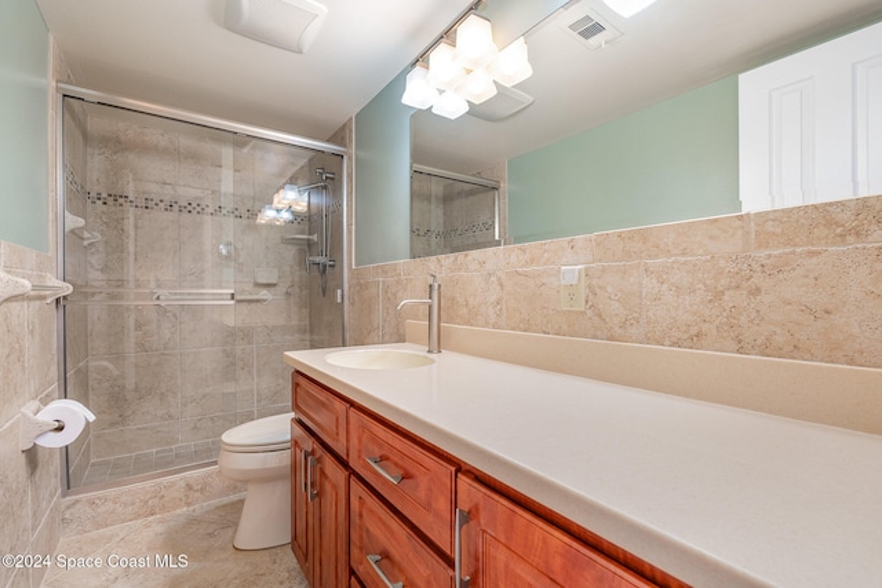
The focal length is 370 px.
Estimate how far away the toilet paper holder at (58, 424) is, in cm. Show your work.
Edges: (21, 424), (95, 419)
Physical size ~ 23.4 cm
Apparent size = sqrt((95 - 21)**2 + (424 - 419)**2) = 74 px
Depth = focal length * physical size / apparent size = 370 * 23.4 / 74 = 117.0 cm
